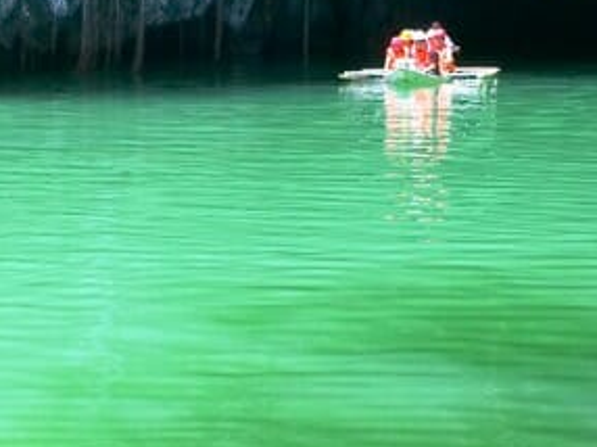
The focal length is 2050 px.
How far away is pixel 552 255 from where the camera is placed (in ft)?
39.3

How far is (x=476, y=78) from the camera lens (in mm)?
28006

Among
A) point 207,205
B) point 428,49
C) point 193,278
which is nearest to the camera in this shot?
point 193,278

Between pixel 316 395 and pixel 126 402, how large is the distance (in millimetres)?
768

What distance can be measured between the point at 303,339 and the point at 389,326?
1.59 feet

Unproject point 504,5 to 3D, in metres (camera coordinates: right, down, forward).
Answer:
(4.34, -4.60, 43.04)

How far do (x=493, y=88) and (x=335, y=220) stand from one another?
14.2 m

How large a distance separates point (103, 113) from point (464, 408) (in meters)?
15.8

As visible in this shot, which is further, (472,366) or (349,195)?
(349,195)

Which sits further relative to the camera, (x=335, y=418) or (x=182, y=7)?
(x=182, y=7)

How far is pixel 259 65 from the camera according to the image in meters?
34.6

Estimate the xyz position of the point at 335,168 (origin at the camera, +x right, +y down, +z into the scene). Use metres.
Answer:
(0.31, -0.46, 17.17)

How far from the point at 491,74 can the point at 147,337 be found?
19.0 meters

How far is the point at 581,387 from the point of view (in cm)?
844

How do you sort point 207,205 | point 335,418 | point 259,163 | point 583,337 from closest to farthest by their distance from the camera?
point 335,418
point 583,337
point 207,205
point 259,163

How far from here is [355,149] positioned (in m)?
18.9

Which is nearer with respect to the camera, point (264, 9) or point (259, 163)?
point (259, 163)

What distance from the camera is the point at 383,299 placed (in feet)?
34.4

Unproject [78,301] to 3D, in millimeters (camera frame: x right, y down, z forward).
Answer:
(-1135, 403, 10572)

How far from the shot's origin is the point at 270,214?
14103 millimetres

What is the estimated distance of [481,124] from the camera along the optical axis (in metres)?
21.8

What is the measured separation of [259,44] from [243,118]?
17.0 meters

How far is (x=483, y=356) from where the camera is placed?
9.08 meters
